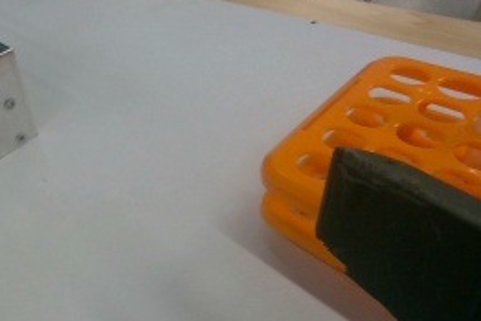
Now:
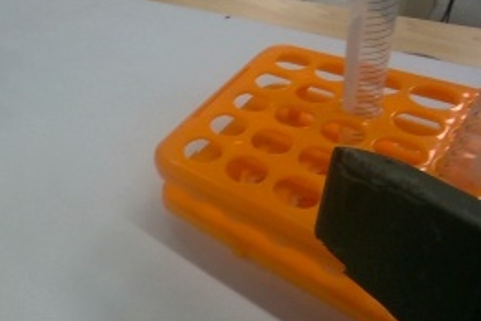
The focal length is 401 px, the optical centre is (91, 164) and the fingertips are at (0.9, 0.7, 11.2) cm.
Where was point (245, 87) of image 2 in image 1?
[358, 99]
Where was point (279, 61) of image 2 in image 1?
[394, 74]
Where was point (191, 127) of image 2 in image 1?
[303, 139]
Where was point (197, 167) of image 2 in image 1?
[309, 181]
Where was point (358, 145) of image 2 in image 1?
out of view
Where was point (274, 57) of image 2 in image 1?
[388, 70]
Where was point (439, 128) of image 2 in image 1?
out of view
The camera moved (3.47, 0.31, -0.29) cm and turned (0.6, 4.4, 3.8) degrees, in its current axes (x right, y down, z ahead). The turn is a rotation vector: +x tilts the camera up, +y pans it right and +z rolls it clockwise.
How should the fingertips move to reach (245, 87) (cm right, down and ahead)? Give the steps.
Match in image 1: (358, 99)
Lens distortion: small
With the camera's turn undone = (358, 99) rotated by (-0.6, -4.4, -3.8) degrees = (311, 90)
Disparity in x = 311 - 245 = 66 px
Pixels from centre = 311 - 91 = 220 px
Depth = (focal length * move right - pixels from centre * move ahead) / disparity = (401 * 3.47 - 220 * (-0.29)) / 66 = (1391.47 - (-63.8)) / 66 = 1455.27 / 66 = 22.0 cm
Right of the camera = (x - centre x) * depth / focal length = (245 - 91) * 22.0 / 401 = 8.4 cm
Down from the camera = (y - centre y) * depth / focal length = (87 - 164) * 22.0 / 401 = -4.2 cm
From the fingertips = (right, down, depth) - fingertips = (8.4, -4.2, 22.0) - (0.9, 0.7, 11.2) = (7.5, -4.9, 10.8) cm
Would closing now pinch that exact spot? no
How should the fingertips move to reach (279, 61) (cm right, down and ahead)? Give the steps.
Match in image 1: (394, 74)
Lens distortion: small
With the camera's turn undone = (394, 74) rotated by (-0.6, -4.4, -3.8) degrees = (342, 65)
Disparity in x = 342 - 279 = 63 px
Pixels from centre = 342 - 91 = 251 px
Depth = (focal length * move right - pixels from centre * move ahead) / disparity = (401 * 3.47 - 251 * (-0.29)) / 63 = (1391.47 - (-72.79)) / 63 = 1464.26 / 63 = 23.2 cm
Right of the camera = (x - centre x) * depth / focal length = (279 - 91) * 23.2 / 401 = 10.9 cm
Down from the camera = (y - centre y) * depth / focal length = (61 - 164) * 23.2 / 401 = -6.0 cm
From the fingertips = (right, down, depth) - fingertips = (10.9, -6.0, 23.2) - (0.9, 0.7, 11.2) = (10.0, -6.7, 12.0) cm
Would closing now pinch that exact spot? no
